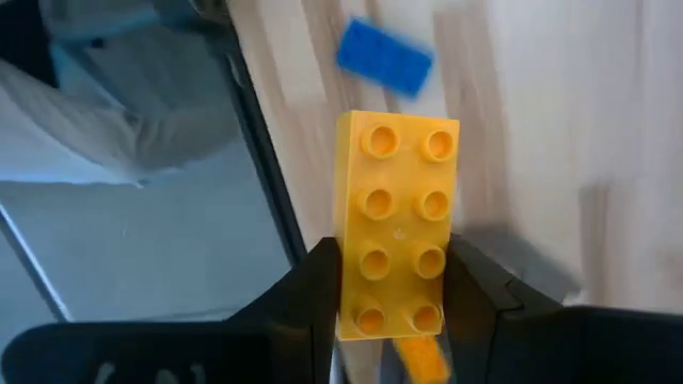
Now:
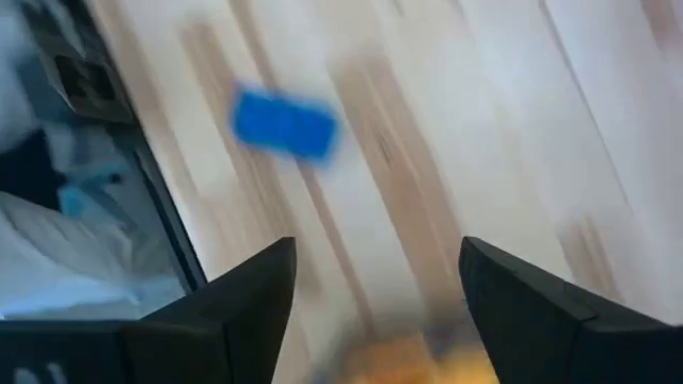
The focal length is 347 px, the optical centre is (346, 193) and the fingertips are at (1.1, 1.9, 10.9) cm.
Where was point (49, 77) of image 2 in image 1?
out of view
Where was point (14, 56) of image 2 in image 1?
out of view
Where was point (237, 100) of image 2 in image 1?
[344, 28]
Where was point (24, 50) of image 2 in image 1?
out of view
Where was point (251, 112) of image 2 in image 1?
[356, 42]
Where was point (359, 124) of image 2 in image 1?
[447, 71]
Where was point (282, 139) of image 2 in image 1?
[377, 71]
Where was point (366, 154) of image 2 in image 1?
[447, 96]
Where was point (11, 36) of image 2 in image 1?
out of view
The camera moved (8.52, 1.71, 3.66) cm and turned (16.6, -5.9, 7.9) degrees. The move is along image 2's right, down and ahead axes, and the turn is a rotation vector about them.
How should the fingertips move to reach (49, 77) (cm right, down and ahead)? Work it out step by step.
In image 1: out of view, so can't triangulate
Depth ≈ 20.1 cm
Right of the camera ≈ -17.4 cm
Down from the camera ≈ -6.8 cm
From the fingertips = (right, down, depth) - fingertips = (-17.4, -6.8, 20.1) - (1.1, 1.9, 10.9) = (-18.5, -8.7, 9.2) cm
Between the fingers? no
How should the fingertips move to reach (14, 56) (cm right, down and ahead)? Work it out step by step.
In image 1: out of view, so can't triangulate
Depth ≈ 19.9 cm
Right of the camera ≈ -19.2 cm
Down from the camera ≈ -8.0 cm
From the fingertips = (right, down, depth) - fingertips = (-19.2, -8.0, 19.9) - (1.1, 1.9, 10.9) = (-20.3, -9.9, 9.0) cm
Between the fingers? no
